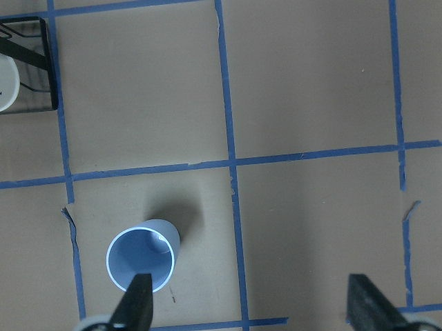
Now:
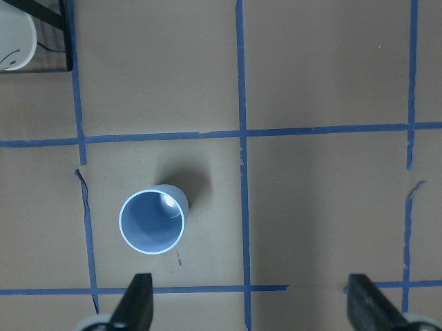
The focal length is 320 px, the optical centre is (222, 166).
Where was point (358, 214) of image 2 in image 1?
[355, 239]
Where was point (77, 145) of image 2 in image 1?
[64, 184]
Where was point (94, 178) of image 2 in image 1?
[82, 216]
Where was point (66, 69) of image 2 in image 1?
[51, 108]
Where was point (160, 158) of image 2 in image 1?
[149, 192]
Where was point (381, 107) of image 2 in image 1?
[369, 130]
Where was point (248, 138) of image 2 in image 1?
[237, 167]
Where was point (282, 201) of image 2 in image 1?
[277, 230]
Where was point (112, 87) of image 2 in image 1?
[98, 123]
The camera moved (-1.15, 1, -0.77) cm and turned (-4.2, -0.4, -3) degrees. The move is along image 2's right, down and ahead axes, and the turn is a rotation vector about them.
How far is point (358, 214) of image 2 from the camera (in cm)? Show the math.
Same point in image 1: (355, 239)
Lens distortion: small
Corrected for the turn = (355, 239) rotated by (4.2, 0.4, 3) degrees = (352, 222)
Disparity in y = 222 − 214 = 8 px, too small to triangulate
Depth ≈ 47.6 cm
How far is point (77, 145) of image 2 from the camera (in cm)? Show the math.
Same point in image 1: (64, 184)
Lens distortion: small
Corrected for the turn = (64, 184) rotated by (4.2, 0.4, 3) degrees = (67, 152)
Disparity in x = 67 − 77 = -10 px
Pixels from centre = 67 − 222 = -155 px
Depth = (focal length × move right − pixels from centre × move ahead) / disparity = (320 × (-1.15) − (-155) × (-0.77)) / (-10) = (-368 − 119.35) / (-10) = -487.35 / (-10) = 48.7 cm
